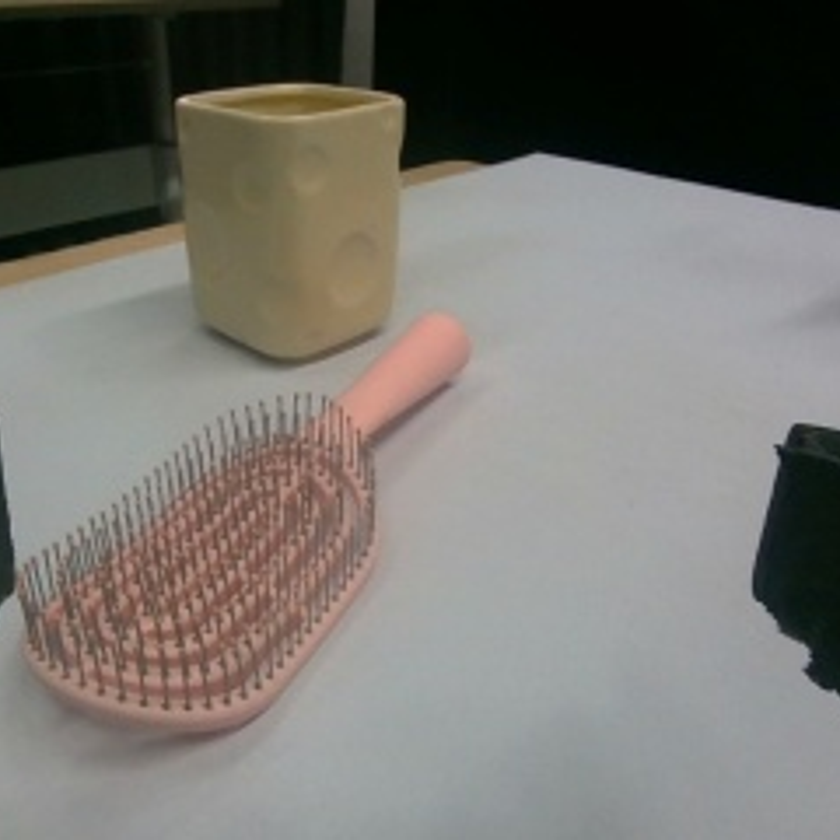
width of the cup: 9.7 cm.
Distance (the cup seen at [288, 148], the brush handle seen at [418, 365]): 10.0 cm.
the cup z-depth: 30.0 cm.
